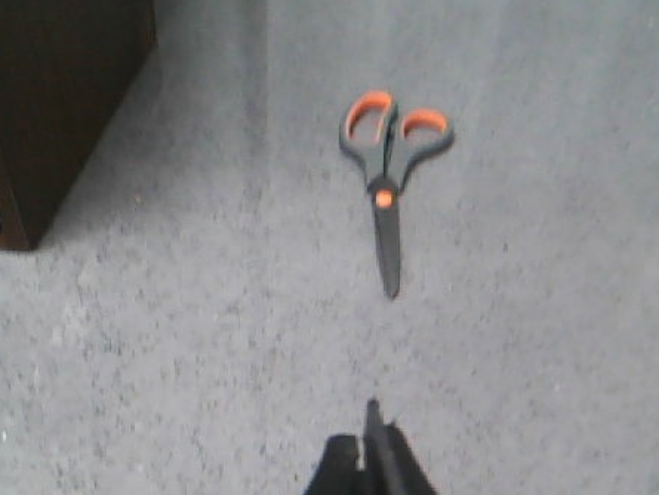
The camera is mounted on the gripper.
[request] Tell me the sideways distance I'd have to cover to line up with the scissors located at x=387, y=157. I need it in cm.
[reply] right: 1.5 centimetres
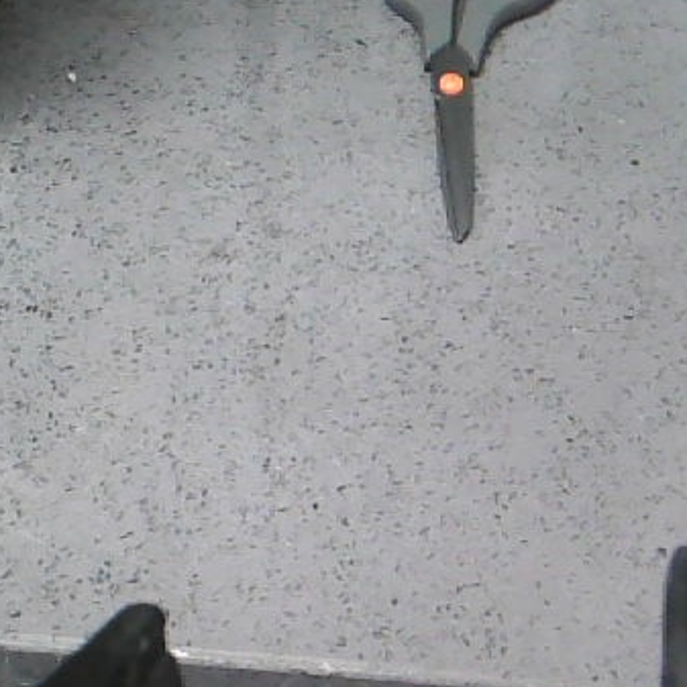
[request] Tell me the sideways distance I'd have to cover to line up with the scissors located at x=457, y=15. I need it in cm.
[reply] right: 1.6 centimetres
